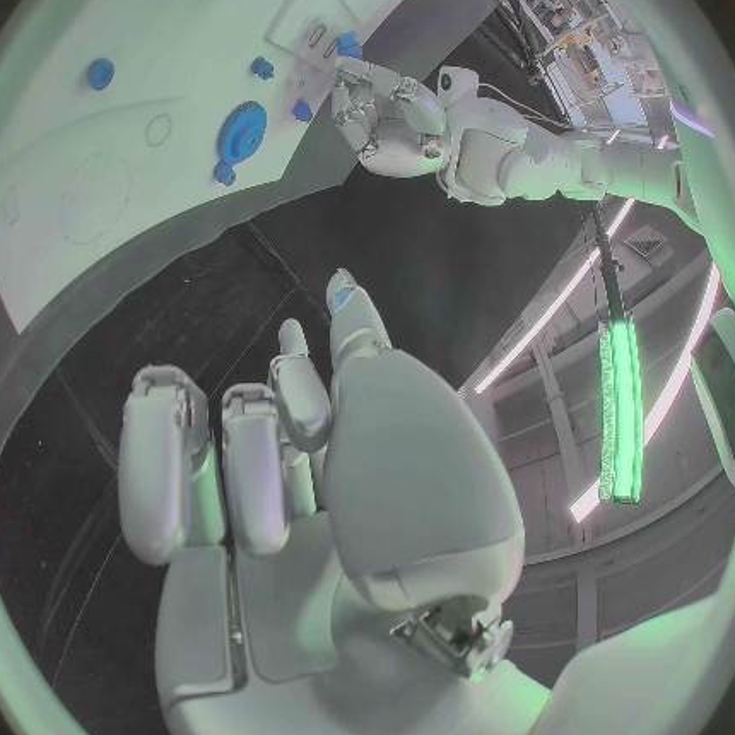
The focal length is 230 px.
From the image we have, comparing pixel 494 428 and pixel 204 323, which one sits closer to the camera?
pixel 204 323

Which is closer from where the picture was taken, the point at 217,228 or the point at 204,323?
the point at 217,228

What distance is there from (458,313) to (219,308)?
108.5 centimetres

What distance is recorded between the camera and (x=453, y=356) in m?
1.257

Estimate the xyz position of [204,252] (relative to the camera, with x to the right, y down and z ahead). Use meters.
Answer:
(-0.569, -0.330, 0.645)

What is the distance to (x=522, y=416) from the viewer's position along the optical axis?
8.328 ft

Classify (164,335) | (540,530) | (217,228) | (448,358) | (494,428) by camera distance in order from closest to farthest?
(217,228) < (164,335) < (448,358) < (540,530) < (494,428)

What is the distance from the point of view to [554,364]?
244.3 cm

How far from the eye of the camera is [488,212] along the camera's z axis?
3.013 feet

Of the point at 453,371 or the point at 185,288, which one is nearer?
the point at 185,288

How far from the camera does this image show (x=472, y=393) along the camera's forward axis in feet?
7.844

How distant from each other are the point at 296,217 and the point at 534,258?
124.5cm

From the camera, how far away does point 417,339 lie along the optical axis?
116.6 centimetres

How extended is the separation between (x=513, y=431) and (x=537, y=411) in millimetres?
368

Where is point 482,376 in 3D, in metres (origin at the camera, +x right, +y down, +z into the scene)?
(1.314, 0.082, 2.441)

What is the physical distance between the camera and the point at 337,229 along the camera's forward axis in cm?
86.6

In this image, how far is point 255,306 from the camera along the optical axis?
772 mm

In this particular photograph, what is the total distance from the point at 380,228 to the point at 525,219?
31.36 inches

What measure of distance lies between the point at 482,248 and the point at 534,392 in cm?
226.3

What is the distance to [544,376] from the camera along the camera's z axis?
2190 mm

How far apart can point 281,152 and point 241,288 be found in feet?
1.870

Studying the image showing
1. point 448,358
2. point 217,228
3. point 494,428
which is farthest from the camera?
point 494,428

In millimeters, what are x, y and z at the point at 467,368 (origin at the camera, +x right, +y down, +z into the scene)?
(602, 3, 1316)
